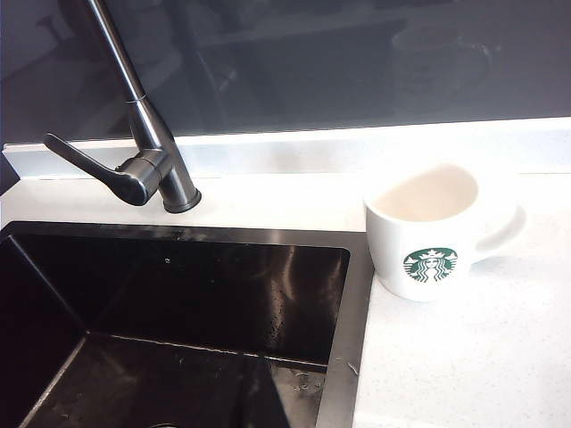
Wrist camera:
- If the mug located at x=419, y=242 is tapped gently on its right side as the camera sees it, so it shifts a bit, are the angled lever handle and the mug closer together or further apart afterwards?
- Closer together.
- Someone facing the camera is told to glance toward the mug. With 12 o'clock straight ahead, should they glance nearer 3 o'clock or 9 o'clock?
- 9 o'clock.
- If the two vertical halves of the frame changed places, would the faucet be found to the left of the centre line?
- No.
- Should a centred tool travel towards or away from the left side of the frame to grab the angled lever handle?
- Towards.
- If the faucet and the mug were slid sideways until both sat on one line of sight from the camera, which would block the view of the other, the faucet or the mug?
- The mug.
- Which would a lidar pulse from the camera bounce back from sooner: the mug or the faucet?
- The mug.
